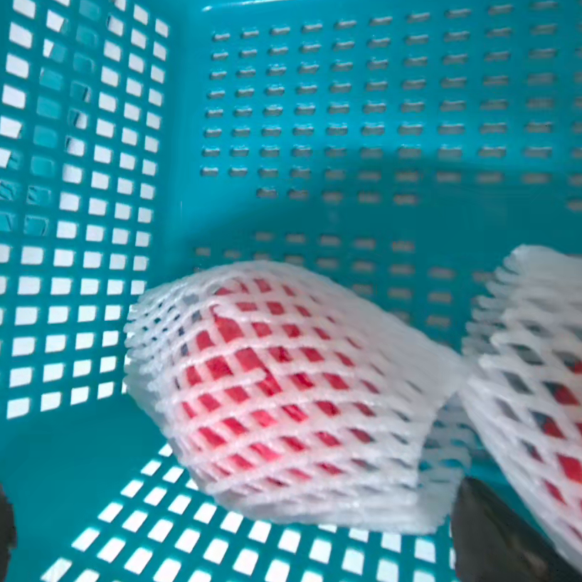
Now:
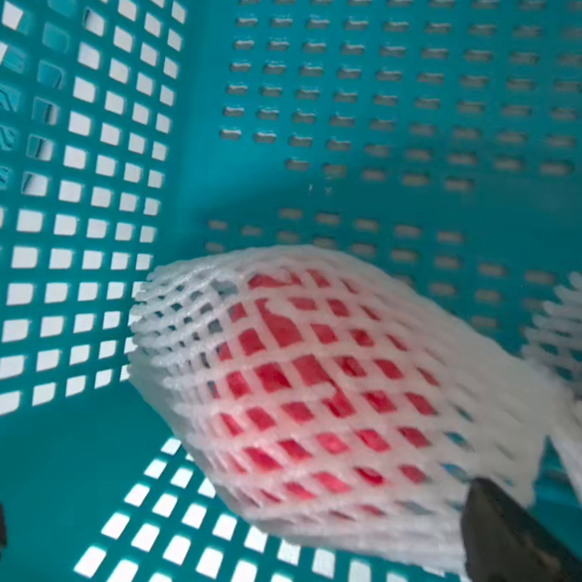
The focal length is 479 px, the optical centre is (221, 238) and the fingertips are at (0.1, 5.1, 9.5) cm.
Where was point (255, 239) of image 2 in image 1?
[231, 260]
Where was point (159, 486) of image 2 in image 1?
[151, 481]
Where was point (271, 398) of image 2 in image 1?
[217, 385]
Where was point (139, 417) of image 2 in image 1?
[136, 423]
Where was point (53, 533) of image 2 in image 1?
[57, 517]
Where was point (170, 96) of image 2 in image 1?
[154, 144]
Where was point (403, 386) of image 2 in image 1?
[322, 367]
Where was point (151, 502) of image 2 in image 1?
[143, 494]
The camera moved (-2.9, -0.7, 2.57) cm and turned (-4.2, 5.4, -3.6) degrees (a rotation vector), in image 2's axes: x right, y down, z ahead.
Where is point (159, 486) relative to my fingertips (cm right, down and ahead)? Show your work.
Same point in image 1: (151, 481)
Lens distortion: small
With the camera's turn undone = (151, 481) rotated by (4.2, -5.4, 3.6) degrees = (93, 436)
Shift in x = 93 - 159 = -66 px
Pixels from centre = 93 - 221 = -128 px
Depth = (focal length * move right - pixels from centre * move ahead) / shift = (479 * (-2.9) - (-128) * 2.57) / (-66) = (-1389.1 - (-328.96)) / (-66) = -1060.14 / (-66) = 16.1 cm
Right of the camera ~ -2.1 cm
Down from the camera ~ 7.8 cm
From the fingertips = (right, down, depth) - fingertips = (-2.1, 7.8, 16.1) - (0.1, 5.1, 9.5) = (-2.2, 2.7, 6.6) cm
Would the fingertips close on that exact spot? no
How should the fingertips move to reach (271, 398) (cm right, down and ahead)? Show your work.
Same point in image 1: (217, 385)
Lens distortion: small
With the camera's turn undone = (217, 385) rotated by (4.2, -5.4, 3.6) degrees = (164, 346)
Shift in x = 164 - 271 = -107 px
Pixels from centre = 164 - 221 = -57 px
Depth = (focal length * move right - pixels from centre * move ahead) / shift = (479 * (-2.9) - (-57) * 2.57) / (-107) = (-1389.1 - (-146.49)) / (-107) = -1242.61 / (-107) = 11.6 cm
Right of the camera ~ 1.2 cm
Down from the camera ~ 3.6 cm
From the fingertips = (right, down, depth) - fingertips = (1.2, 3.6, 11.6) - (0.1, 5.1, 9.5) = (1.1, -1.5, 2.1) cm
Would the fingertips close on that exact spot? no
